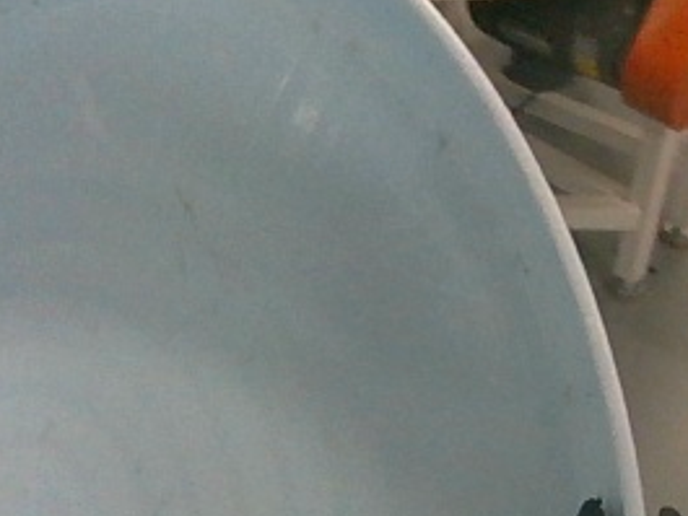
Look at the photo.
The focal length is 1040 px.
(1) Does this frame include the blue tray? Yes or no?
Solution: yes
(2) What's the z-distance of pixel (x=569, y=338) from the camera? Roughly is fine. Use a full sentence.
Solution: Measured from the camera, pixel (x=569, y=338) is 93 mm away.
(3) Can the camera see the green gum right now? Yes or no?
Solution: no
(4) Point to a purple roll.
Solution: No purple roll in view, so I can't say.
